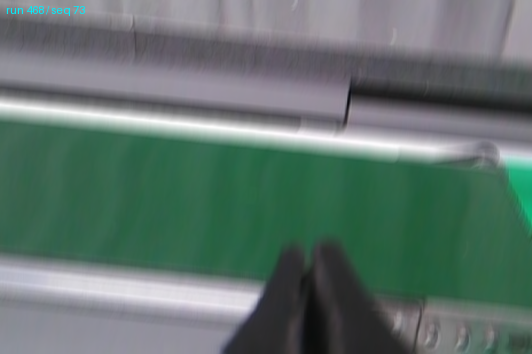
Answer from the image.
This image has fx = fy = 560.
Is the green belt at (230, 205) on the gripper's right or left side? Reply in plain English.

left

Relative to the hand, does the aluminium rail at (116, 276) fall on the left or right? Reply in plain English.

Going by the photo, left.

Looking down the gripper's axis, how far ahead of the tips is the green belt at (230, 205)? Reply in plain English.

Estimated 20.4 cm.

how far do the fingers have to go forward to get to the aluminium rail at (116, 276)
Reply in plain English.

14.0 cm from the fingertips.

